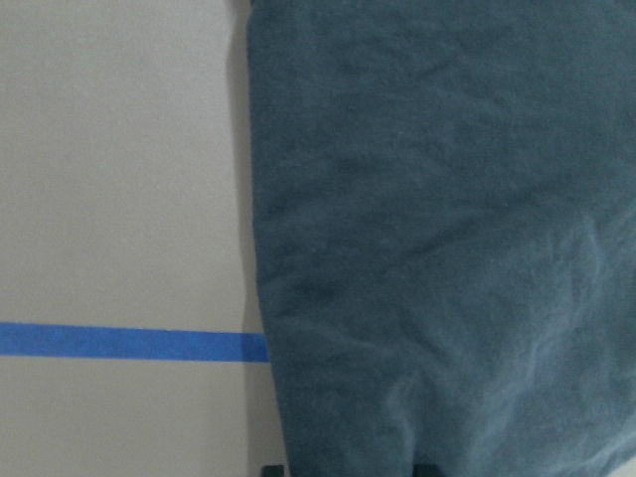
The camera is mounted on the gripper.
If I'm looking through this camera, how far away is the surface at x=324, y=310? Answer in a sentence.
The surface at x=324, y=310 appears at a camera distance of 6.4 in.

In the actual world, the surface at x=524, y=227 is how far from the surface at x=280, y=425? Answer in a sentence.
The 3D distance between the surface at x=524, y=227 and the surface at x=280, y=425 comes to 4.7 in.

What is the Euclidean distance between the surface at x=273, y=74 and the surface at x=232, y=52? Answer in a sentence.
distance from the surface at x=273, y=74 to the surface at x=232, y=52 is roughly 0.6 in

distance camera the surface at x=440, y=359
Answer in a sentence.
The surface at x=440, y=359 lies at roughly 6.4 in from the camera.

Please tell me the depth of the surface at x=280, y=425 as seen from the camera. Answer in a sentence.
Looking through the camera, the surface at x=280, y=425 is about 6.5 in away.

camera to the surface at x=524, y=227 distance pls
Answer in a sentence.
Seen from the camera, the surface at x=524, y=227 lies at a depth of 7.1 in.

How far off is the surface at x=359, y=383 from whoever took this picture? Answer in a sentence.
Seen from the camera, the surface at x=359, y=383 lies at a depth of 6.2 in.

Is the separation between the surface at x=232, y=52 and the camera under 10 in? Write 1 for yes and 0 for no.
1

